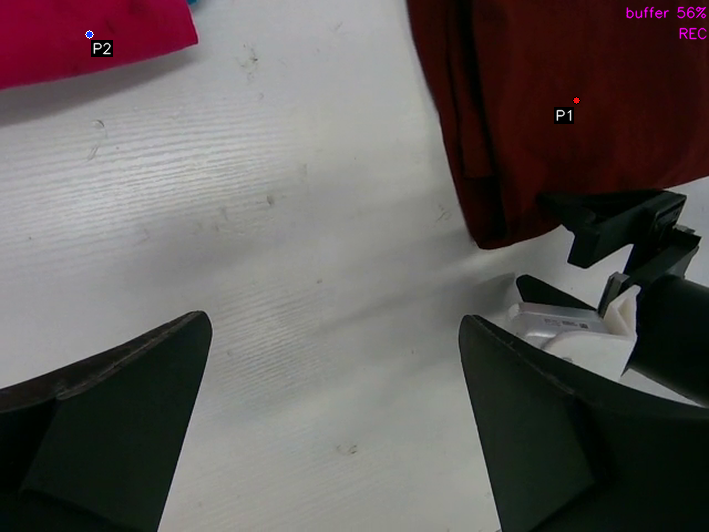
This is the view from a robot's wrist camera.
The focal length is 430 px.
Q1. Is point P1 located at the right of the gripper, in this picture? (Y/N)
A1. Y.

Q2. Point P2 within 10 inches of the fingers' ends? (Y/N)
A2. Y.

